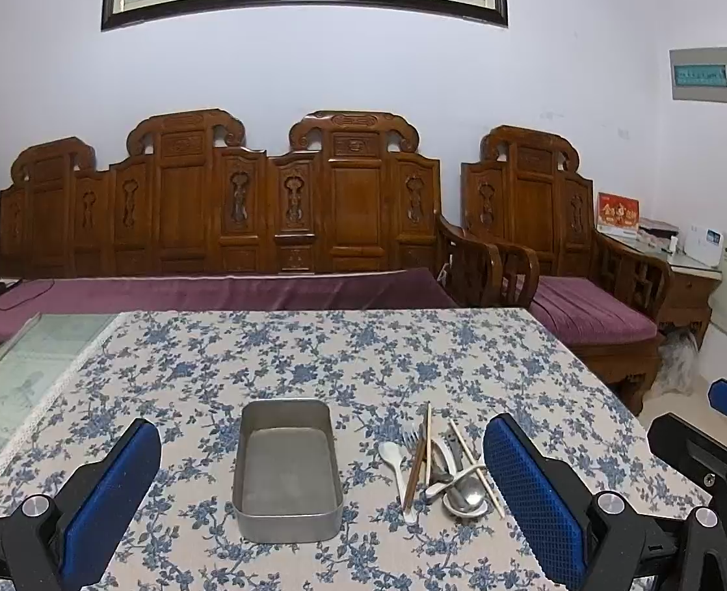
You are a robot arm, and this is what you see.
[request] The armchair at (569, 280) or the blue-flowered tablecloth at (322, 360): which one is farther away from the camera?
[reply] the armchair
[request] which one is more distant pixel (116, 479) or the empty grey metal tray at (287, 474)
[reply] the empty grey metal tray at (287, 474)
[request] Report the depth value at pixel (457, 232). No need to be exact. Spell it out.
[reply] one hundred thirty-nine centimetres
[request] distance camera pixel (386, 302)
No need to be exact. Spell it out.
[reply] one hundred thirty-one centimetres
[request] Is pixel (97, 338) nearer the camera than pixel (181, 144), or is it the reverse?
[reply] pixel (97, 338)
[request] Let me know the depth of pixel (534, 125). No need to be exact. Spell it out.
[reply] one hundred sixty centimetres
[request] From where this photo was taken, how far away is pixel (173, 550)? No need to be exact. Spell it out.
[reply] thirty-four centimetres
